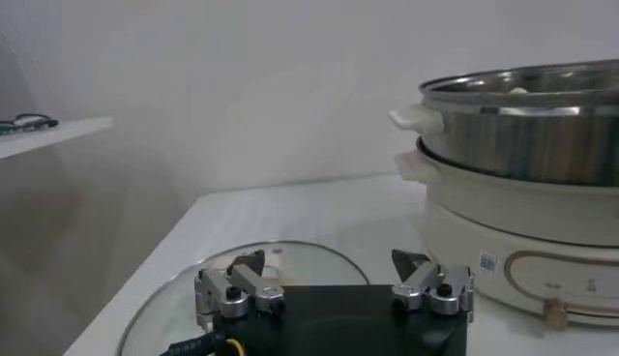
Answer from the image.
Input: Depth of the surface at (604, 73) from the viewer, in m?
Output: The range from the camera to the surface at (604, 73) is 0.416 metres.
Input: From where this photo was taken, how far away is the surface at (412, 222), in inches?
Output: In this image, the depth of the surface at (412, 222) is roughly 20.5 inches.
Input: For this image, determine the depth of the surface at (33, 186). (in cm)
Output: The depth of the surface at (33, 186) is 74.6 centimetres.
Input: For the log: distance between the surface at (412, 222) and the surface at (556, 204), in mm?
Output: In the real scene, the surface at (412, 222) and the surface at (556, 204) are separated by 265 millimetres, point to point.
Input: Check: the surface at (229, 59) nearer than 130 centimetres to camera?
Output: yes
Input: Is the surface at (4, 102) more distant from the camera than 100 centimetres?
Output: no
